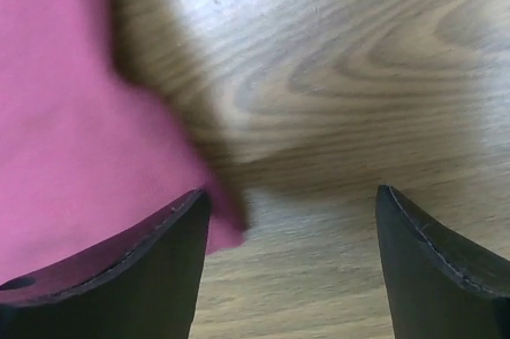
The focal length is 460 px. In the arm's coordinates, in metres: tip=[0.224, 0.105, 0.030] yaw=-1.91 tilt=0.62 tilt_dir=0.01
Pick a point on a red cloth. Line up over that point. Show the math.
Red cloth: at (58, 154)
Going straight down, the gripper lands at: (298, 189)
Offset right in the image ~ -0.095 m
Offset up in the image ~ 0.008 m
Image right, in the arm's axes = (cos(yaw), sin(yaw)) = (cos(-1.91), sin(-1.91)) = (-0.333, -0.943)
Image up, in the arm's axes = (-sin(yaw), cos(yaw)) = (0.943, -0.333)
Move = offset right * image right + offset up * image up = -0.095 * (-0.333, -0.943) + 0.008 * (0.943, -0.333) = (0.039, 0.087) m
New position = tip + move = (0.224, 0.105) + (0.039, 0.087) = (0.263, 0.192) m
Distance to move = sqrt(0.039**2 + 0.087**2) = 0.095 m
Lined up already (within 0.02 m)? 0.095 >= 0.02, so no
